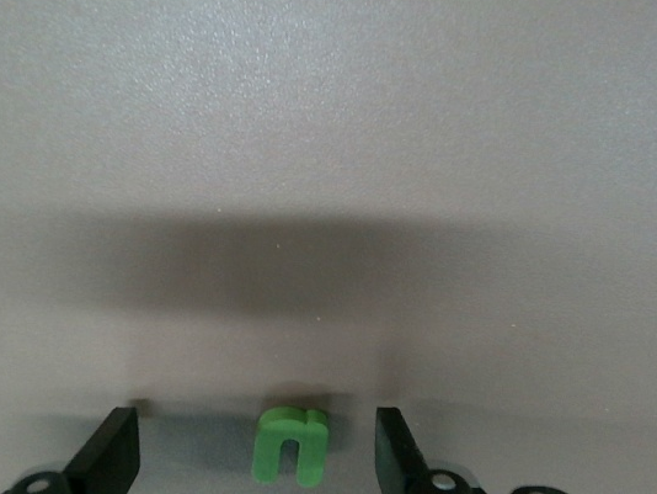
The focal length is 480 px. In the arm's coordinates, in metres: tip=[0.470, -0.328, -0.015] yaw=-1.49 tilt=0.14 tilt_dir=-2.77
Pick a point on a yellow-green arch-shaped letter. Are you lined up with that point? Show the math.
Yellow-green arch-shaped letter: at (284, 423)
Going straight down, the gripper lands at: (256, 423)
Gap right in the image ≈ 0.010 m
Gap up in the image ≈ 0.009 m
Image right, in the arm's axes = (cos(yaw), sin(yaw)) = (cos(-1.49), sin(-1.49)) = (0.081, -0.997)
Image up, in the arm's axes = (-sin(yaw), cos(yaw)) = (0.997, 0.081)
Move = gap right × image right + gap up × image up = 0.010 × (0.081, -0.997) + 0.009 × (0.997, 0.081) = (0.010, -0.009) m
New position = tip + move = (0.470, -0.328) + (0.010, -0.009) = (0.480, -0.337) m
Length of the move = √(0.010² + (-0.009)²) = 0.013 m
Lined up (within 0.02 m)? 0.013 < 0.02, so yes
